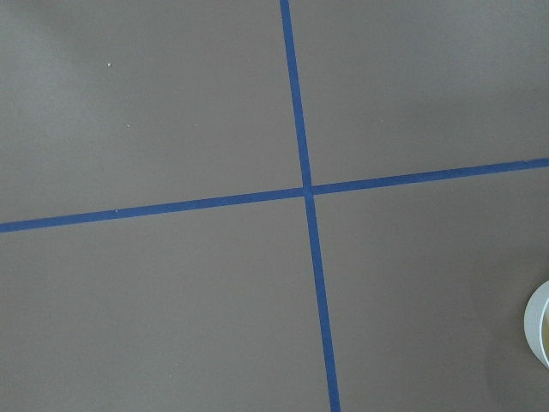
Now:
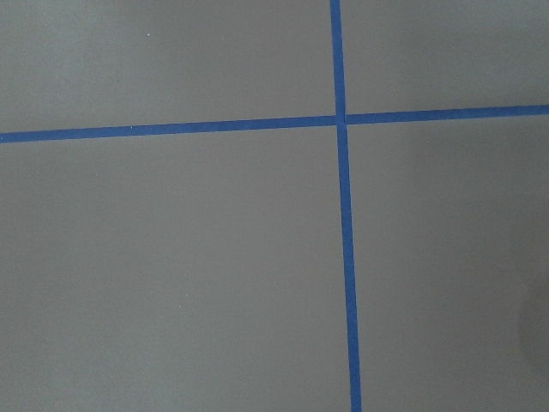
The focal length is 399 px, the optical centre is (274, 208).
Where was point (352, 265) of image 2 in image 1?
[329, 325]
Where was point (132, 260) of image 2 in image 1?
[123, 335]
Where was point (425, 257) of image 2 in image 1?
[394, 312]
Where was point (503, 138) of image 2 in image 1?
[455, 198]
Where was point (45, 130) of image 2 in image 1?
[36, 219]
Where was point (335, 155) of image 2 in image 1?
[305, 224]
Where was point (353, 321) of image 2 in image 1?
[333, 377]
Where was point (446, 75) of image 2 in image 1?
[399, 144]
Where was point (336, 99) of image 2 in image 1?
[302, 172]
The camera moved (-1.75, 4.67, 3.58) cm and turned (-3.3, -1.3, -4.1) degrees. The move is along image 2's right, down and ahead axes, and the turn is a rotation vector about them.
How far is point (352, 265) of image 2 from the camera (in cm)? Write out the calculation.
Match in image 1: (329, 325)
Lens distortion: small
Without the rotation = (329, 325) rotated by (3.3, 1.3, 4.1) degrees = (330, 305)
Disparity in y = 305 − 265 = 40 px
Pixels from centre = 305 − 208 = 97 px
Depth = (focal length × move down − pixels from centre × move ahead) ÷ disparity = (399 × 4.67 − 97 × 3.58) ÷ 40 = (1863.33 − 347.26) ÷ 40 = 1516.07 ÷ 40 = 37.9 cm
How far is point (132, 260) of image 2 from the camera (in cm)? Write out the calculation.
Match in image 1: (123, 335)
Lens distortion: small
Without the rotation = (123, 335) rotated by (3.3, 1.3, 4.1) degrees = (128, 299)
Disparity in y = 299 − 260 = 39 px
Pixels from centre = 299 − 208 = 91 px
Depth = (focal length × move down − pixels from centre × move ahead) ÷ disparity = (399 × 4.67 − 91 × 3.58) ÷ 39 = (1863.33 − 325.78) ÷ 39 = 1537.55 ÷ 39 = 39.4 cm
